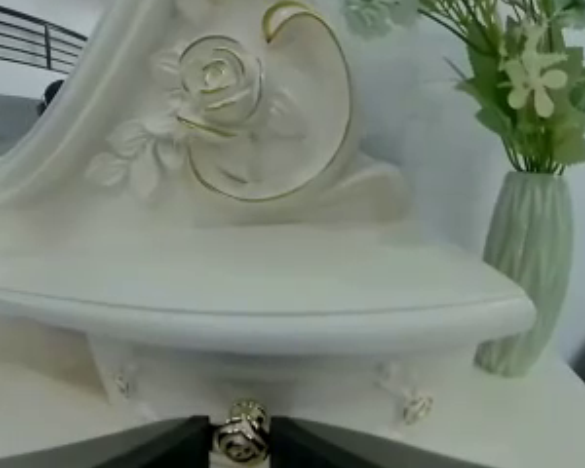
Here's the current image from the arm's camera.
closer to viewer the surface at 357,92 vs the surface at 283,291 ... The surface at 283,291
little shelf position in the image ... 192,291
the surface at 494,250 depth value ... 17.0 centimeters
